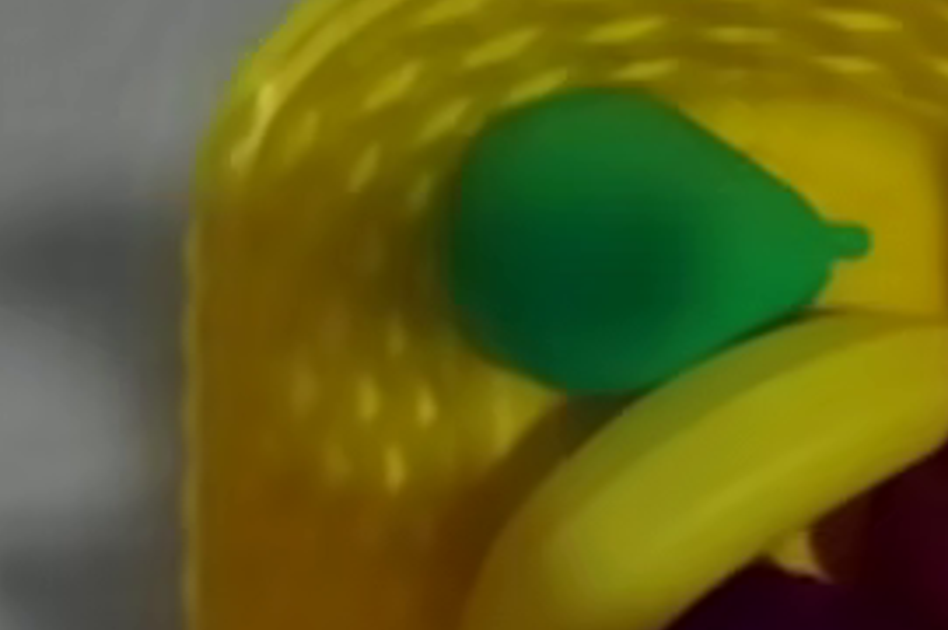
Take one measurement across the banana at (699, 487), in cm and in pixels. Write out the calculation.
True size ≈ 4.0 cm
Opposite edges: (635, 403), (753, 559)
Size in the image = √((753 - 635)² + (559 - 403)²) = 196 px
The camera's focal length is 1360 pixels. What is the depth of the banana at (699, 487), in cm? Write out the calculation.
Depth = focal length × true size / size in the image = 1360 × 4.0 / 196 = 27.8 cm
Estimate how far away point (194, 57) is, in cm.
35.4
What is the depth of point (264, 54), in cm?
23.8
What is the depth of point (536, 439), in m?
0.318
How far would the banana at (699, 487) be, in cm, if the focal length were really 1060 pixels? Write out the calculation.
Depth = focal length × true size / size in the image = 1060 × 4.0 / 196 = 21.6 cm
